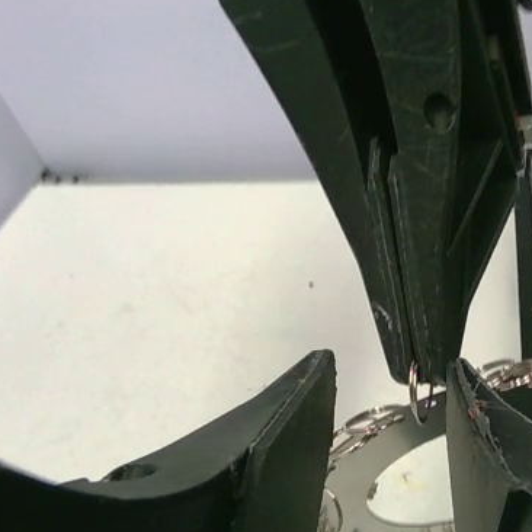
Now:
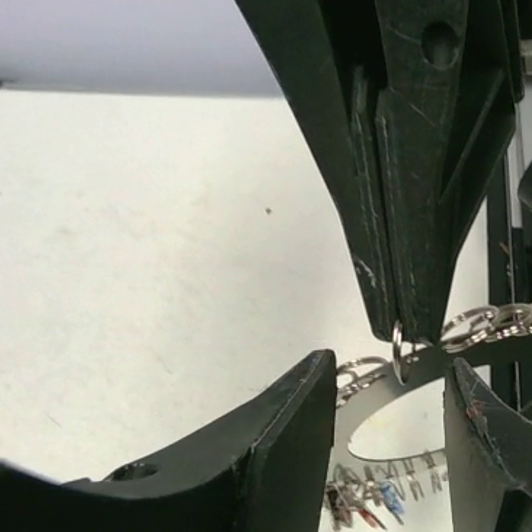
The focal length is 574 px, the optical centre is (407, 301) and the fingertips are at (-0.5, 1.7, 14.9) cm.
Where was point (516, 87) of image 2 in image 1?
[516, 155]
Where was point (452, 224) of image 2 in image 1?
[463, 273]
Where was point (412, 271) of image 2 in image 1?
[424, 312]
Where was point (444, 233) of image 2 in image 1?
[454, 279]
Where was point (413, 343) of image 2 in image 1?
[429, 385]
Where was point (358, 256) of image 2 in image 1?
[376, 301]
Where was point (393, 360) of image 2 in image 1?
[410, 403]
